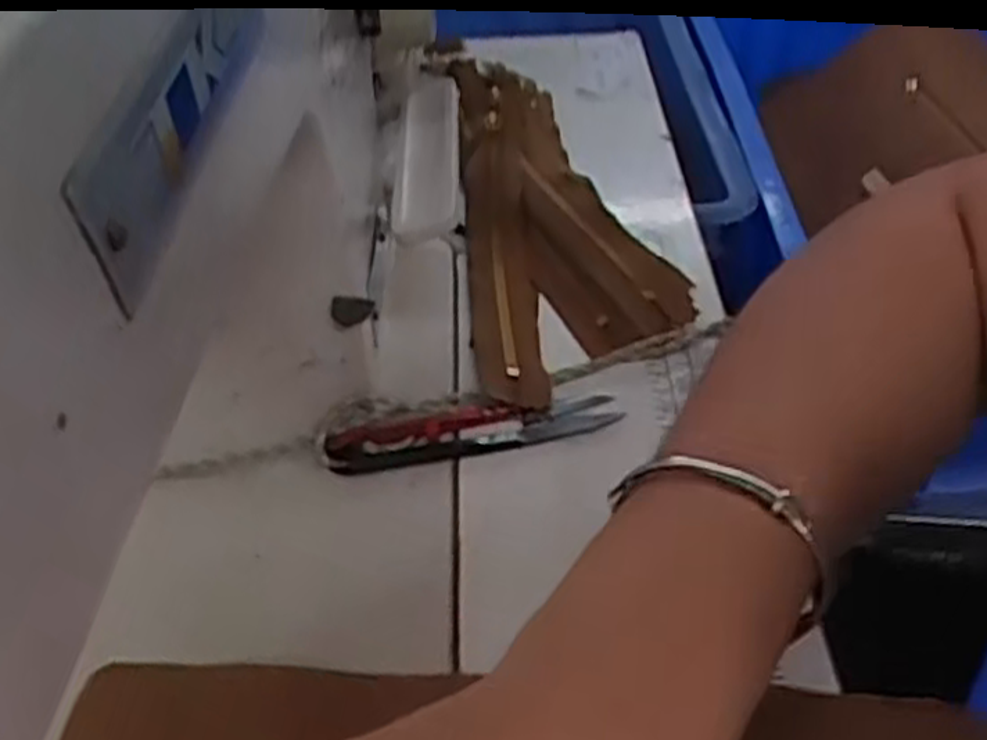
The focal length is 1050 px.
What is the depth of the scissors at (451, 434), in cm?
38.0
